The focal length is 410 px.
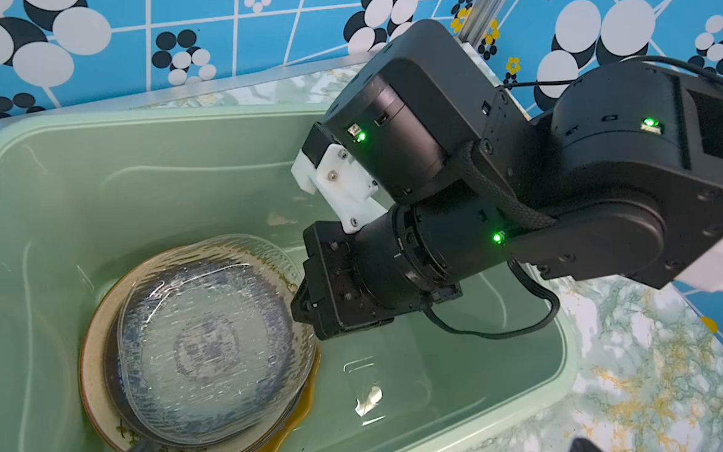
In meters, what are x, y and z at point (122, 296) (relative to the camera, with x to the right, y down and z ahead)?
(-0.208, 0.057, 0.355)

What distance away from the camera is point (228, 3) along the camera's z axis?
1.783 ft

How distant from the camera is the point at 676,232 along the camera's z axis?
0.501 feet

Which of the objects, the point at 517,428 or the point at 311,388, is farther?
the point at 517,428

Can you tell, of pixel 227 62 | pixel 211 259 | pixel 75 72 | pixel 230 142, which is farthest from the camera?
pixel 227 62

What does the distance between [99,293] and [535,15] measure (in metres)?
0.801

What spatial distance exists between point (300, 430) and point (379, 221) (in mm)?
247

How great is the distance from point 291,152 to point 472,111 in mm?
212

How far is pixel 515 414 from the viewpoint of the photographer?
0.260m

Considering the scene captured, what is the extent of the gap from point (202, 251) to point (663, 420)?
0.595 metres

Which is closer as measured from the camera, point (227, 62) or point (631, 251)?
point (631, 251)

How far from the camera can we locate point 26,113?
49.2cm

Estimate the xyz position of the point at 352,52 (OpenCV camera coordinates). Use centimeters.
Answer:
(-1.6, -29.4, 74.9)

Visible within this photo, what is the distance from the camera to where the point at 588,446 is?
91 mm

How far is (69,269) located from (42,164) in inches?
3.65

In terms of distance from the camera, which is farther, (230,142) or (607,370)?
(607,370)

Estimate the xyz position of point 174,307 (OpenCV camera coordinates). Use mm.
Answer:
(-170, 69, 373)

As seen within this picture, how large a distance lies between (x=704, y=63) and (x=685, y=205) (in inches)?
24.37

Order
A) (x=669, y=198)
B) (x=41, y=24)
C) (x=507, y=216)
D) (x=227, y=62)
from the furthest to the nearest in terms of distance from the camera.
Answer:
1. (x=227, y=62)
2. (x=41, y=24)
3. (x=507, y=216)
4. (x=669, y=198)

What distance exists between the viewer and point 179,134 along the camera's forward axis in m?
0.297

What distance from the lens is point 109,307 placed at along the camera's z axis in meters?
0.348

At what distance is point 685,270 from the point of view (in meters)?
0.162

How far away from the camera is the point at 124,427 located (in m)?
0.316
